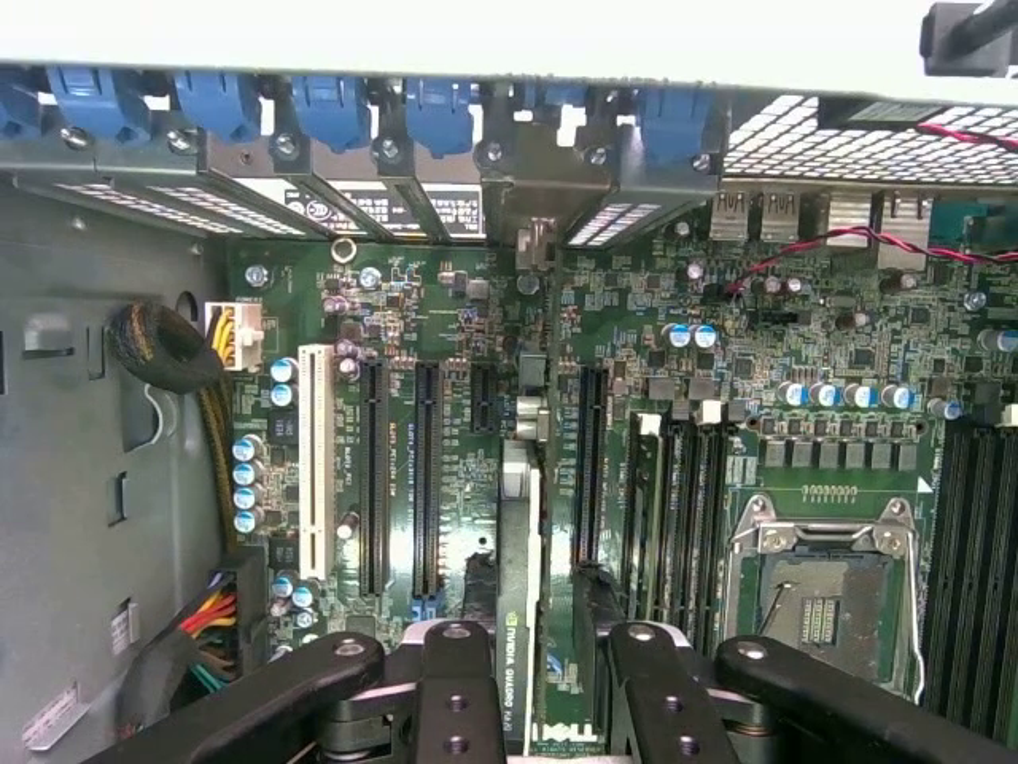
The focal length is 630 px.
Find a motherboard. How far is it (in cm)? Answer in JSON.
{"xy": [471, 433], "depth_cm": 23.6}
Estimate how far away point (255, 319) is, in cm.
22.2
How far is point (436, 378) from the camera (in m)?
0.234
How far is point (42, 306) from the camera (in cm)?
14.7
